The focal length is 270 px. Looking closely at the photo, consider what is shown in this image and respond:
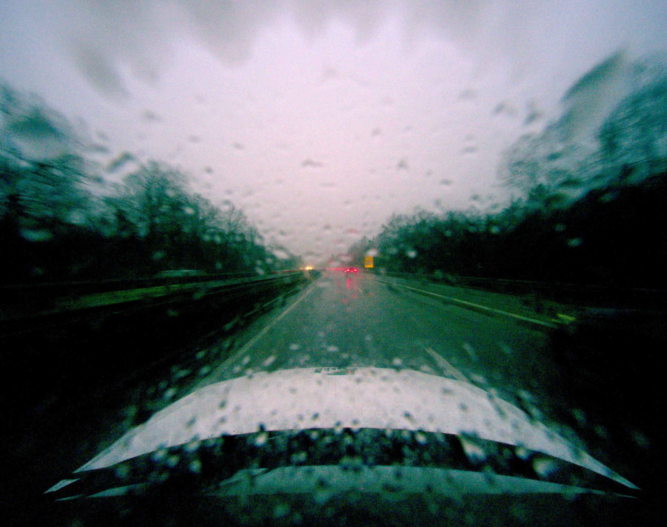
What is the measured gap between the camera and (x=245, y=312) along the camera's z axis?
28.2ft

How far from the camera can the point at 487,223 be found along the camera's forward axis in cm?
2850

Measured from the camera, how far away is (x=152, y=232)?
45.3m

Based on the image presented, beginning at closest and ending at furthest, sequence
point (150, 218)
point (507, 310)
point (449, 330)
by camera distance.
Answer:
point (449, 330), point (507, 310), point (150, 218)

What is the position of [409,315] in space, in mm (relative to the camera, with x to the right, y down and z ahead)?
(2338, 1602, 8248)

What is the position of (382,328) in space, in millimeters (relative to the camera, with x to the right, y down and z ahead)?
(1193, 1581, 6543)

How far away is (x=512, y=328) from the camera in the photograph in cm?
654

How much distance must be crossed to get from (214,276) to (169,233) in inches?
1775

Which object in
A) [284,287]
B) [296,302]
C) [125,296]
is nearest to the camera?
[125,296]

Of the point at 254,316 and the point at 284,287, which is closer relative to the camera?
the point at 254,316

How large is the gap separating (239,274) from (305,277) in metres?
26.4

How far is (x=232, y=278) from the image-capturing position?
10.3 m

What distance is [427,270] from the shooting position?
26124 millimetres

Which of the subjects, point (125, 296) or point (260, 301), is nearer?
point (125, 296)

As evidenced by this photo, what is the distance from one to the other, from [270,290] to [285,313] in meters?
7.94

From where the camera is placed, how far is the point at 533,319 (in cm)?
751

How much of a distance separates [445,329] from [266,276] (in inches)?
449

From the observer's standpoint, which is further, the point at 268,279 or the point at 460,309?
the point at 268,279

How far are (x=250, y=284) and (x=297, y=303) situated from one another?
2874mm

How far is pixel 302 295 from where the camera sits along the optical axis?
14.5 meters

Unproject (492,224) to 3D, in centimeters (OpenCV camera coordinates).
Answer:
(1694, -411, 2853)

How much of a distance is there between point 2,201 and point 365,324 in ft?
135

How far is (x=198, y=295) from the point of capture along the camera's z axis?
757cm
